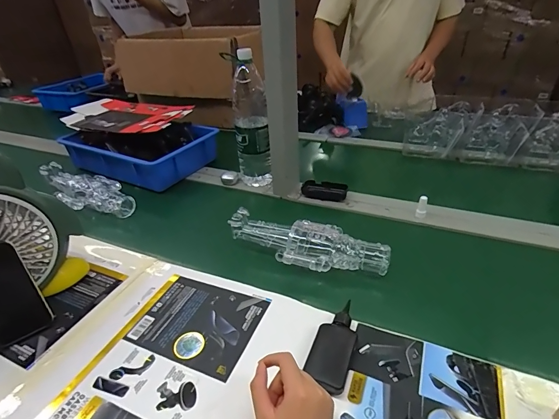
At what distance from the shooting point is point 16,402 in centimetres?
44.2

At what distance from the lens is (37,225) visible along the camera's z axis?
0.550 m

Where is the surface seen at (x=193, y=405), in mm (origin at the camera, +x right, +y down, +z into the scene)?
(-108, 246, 424)

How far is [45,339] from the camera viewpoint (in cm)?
52.1

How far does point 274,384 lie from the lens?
38.0cm

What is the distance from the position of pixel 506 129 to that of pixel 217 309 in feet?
3.477

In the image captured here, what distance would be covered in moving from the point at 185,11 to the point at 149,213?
1.109m

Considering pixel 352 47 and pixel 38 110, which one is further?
pixel 38 110

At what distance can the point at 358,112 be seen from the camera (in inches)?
46.74

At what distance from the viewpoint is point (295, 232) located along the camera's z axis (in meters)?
0.636

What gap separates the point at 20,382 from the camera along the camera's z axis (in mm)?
461

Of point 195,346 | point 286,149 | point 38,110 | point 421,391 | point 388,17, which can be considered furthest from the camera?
point 38,110

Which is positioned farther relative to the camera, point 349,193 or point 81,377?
point 349,193

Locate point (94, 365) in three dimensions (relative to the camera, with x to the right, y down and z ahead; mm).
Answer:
(-260, 220, 477)

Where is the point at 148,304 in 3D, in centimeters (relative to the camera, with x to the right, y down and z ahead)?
(-22.0, 16.0, 56.8)

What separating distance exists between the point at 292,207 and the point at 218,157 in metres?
0.314

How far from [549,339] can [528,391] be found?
1.403 feet

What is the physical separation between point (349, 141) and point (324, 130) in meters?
0.102

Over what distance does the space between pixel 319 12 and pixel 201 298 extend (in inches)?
45.35

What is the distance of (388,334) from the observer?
19.45 inches

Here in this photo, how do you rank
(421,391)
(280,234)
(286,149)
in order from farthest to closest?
(286,149) > (280,234) > (421,391)

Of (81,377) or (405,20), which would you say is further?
(405,20)

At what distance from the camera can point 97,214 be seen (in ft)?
2.717
